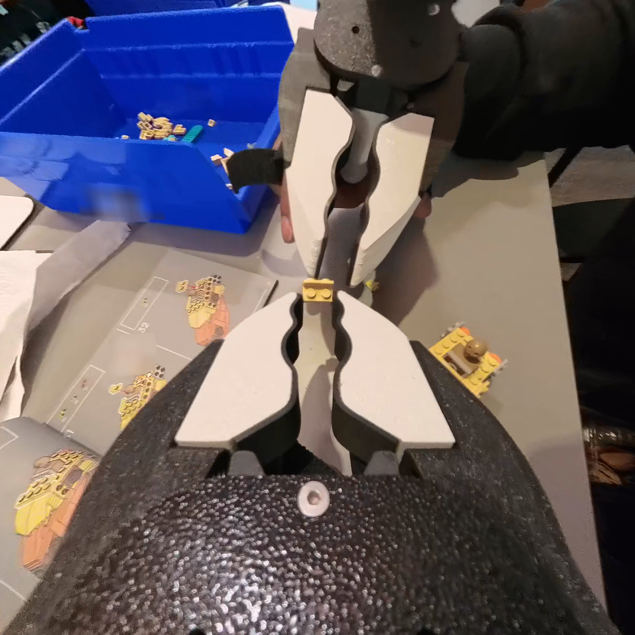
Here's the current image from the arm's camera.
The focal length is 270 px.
Operator: Please tell me the depth of the point at (389, 487) as seen from the camera.
Robot: around 0.051m
Operator: Which has the larger depth value, the point at (612, 543) or the point at (310, 156)?
Robot: the point at (612, 543)
Operator: What depth would a depth sensor at the camera report for the point at (634, 217)?
Robot: around 0.216m
